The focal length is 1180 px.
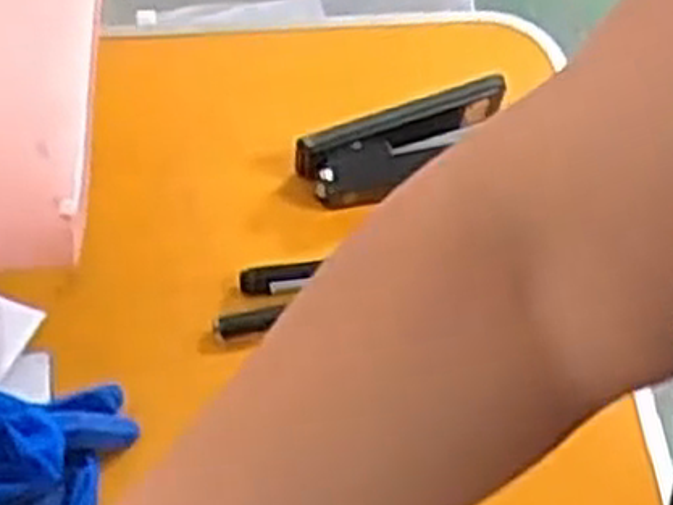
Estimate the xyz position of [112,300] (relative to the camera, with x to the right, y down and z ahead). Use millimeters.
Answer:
(-118, 25, 630)

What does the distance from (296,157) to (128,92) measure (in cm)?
12.4

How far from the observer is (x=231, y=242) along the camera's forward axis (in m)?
0.651

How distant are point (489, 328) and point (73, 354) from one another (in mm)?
333

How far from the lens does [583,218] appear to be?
1.028 feet

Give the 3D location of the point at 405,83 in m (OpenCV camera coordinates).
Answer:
(0.046, -0.111, 0.763)

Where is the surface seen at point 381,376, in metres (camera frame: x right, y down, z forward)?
(0.014, 0.037, 0.360)

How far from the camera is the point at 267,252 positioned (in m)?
0.653

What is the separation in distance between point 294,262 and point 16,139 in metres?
0.165

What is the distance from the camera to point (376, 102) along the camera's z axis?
77.1 centimetres

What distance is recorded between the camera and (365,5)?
5.117 feet

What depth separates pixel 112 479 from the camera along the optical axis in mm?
587

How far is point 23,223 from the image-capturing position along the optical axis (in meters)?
0.544

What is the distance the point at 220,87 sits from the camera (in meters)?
0.737

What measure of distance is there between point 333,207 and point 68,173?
0.160m

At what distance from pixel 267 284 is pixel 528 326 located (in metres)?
0.307

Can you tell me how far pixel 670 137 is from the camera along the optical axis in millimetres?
285

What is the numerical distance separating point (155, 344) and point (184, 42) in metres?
0.204
